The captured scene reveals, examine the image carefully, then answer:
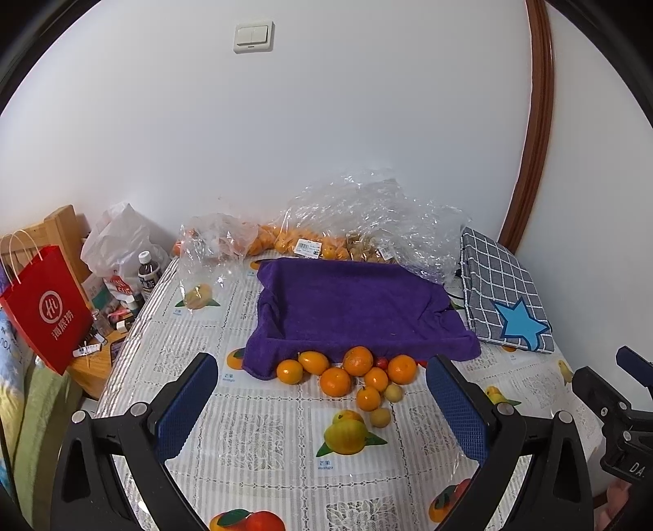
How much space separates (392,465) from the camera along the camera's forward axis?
235 millimetres

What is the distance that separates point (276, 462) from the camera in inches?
9.08

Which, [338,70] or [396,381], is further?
[338,70]

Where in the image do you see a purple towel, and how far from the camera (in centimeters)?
[355,302], 45.9 centimeters

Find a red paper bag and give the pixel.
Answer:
(45,306)

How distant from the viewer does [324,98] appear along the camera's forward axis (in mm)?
459

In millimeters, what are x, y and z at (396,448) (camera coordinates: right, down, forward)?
(91, 203, 253)

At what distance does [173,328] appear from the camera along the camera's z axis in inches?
14.44

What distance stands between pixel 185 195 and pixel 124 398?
20.51 inches

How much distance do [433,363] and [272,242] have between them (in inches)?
20.43

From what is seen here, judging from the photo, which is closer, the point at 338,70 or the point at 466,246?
the point at 338,70

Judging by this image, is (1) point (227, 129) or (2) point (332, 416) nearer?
(2) point (332, 416)

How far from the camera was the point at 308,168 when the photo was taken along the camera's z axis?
0.56 metres

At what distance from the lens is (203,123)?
465mm

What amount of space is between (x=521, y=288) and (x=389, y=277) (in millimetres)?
359

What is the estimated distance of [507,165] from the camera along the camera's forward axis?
545 millimetres

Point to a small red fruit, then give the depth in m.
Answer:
[382,362], 0.337 m

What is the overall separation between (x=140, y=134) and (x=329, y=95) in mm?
502

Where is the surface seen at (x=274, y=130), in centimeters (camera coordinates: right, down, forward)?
(-11.3, -35.5, 49.9)

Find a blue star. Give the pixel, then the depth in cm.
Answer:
(522,324), 40.7 cm

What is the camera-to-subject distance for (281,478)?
21.5 cm
